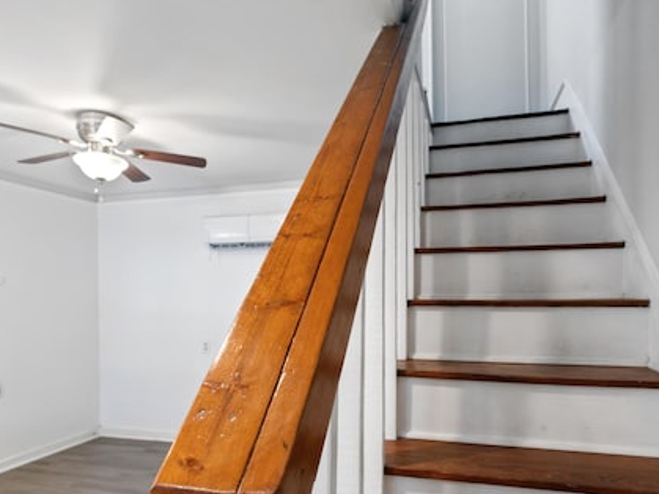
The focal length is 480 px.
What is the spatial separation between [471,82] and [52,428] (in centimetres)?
448

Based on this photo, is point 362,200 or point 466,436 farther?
point 466,436

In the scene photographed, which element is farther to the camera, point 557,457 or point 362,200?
point 557,457

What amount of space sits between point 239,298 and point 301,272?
144 inches

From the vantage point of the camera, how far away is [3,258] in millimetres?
3648

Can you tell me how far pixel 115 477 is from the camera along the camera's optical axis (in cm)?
332

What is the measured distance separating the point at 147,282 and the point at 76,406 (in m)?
1.22

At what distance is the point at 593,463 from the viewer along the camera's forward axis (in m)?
1.09

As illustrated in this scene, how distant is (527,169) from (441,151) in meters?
0.53

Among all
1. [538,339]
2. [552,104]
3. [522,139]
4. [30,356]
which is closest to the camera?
[538,339]

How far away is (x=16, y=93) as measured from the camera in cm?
222

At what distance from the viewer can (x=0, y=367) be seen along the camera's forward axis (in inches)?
140

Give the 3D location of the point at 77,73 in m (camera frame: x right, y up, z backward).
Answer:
(-1.01, 0.70, -2.02)

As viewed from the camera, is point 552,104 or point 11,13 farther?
point 552,104

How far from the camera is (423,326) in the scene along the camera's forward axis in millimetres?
1523

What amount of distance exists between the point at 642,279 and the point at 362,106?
1132 millimetres

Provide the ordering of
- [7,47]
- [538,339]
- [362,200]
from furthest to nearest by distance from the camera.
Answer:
[7,47]
[538,339]
[362,200]

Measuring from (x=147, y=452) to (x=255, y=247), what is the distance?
1.89 m

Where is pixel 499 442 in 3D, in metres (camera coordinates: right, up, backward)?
(0.45, -0.52, -1.22)

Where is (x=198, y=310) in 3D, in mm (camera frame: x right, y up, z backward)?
(-1129, -562, -4168)

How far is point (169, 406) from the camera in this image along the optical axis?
415 centimetres

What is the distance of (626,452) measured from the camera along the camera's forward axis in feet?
3.77

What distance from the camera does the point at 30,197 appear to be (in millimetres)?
3899
